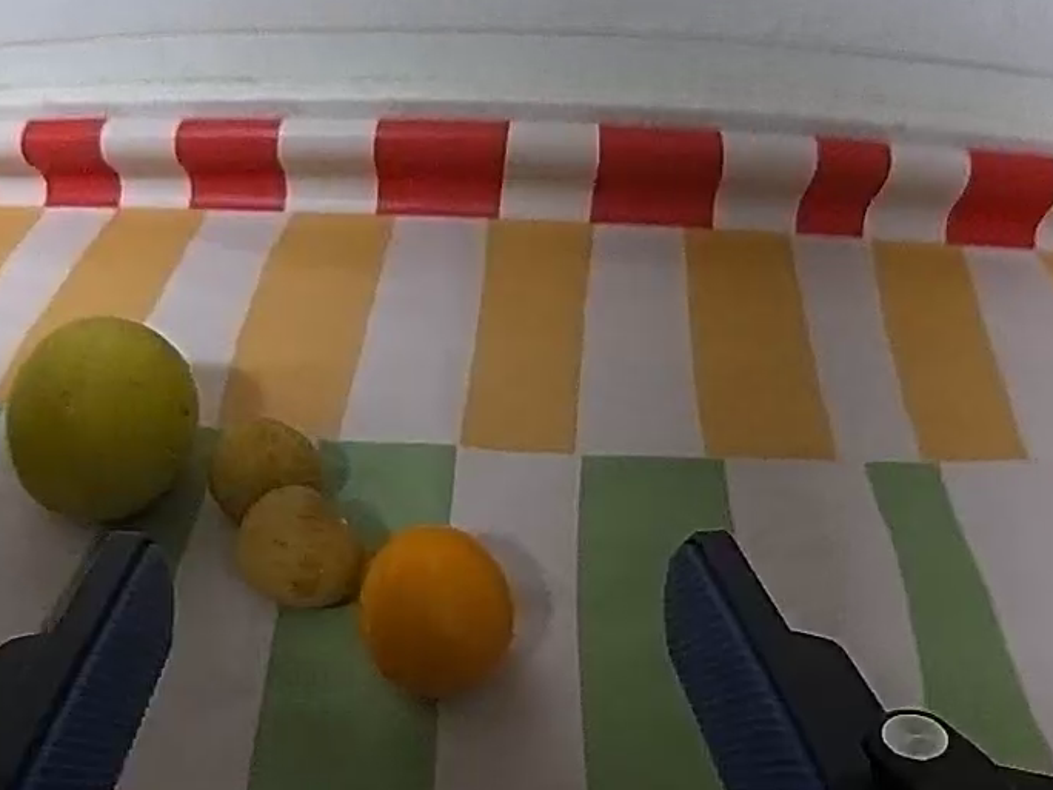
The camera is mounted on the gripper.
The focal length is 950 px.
Question: To increase the gap between the orange located at (434, 610) and the green fruit located at (100, 415) by moving only the orange located at (434, 610), do I sweep it right or left in the image?
Answer: right

Question: If someone pokes the left side of the green fruit located at (100, 415) from the camera's perspective, does it slide farther or closer with respect to the orange located at (434, 610)?
Answer: closer

Question: With a dark bar growing down from the image's top, would the green fruit located at (100, 415) stay uncovered longer than the orange located at (434, 610)?
Answer: no

